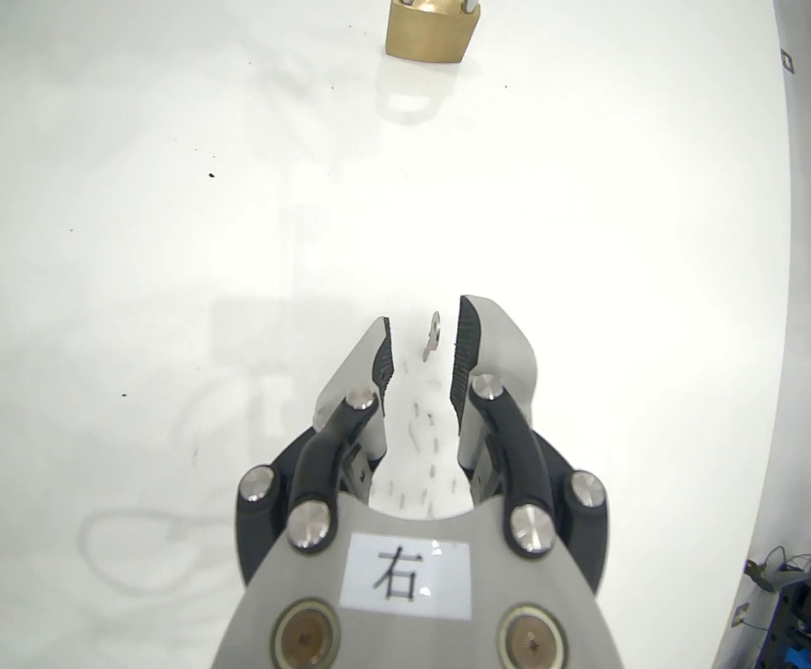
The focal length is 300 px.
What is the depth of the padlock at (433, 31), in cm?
15.9
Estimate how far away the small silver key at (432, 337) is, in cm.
16.4
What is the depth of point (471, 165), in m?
0.173
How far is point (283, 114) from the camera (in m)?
0.155
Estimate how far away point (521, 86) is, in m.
0.178
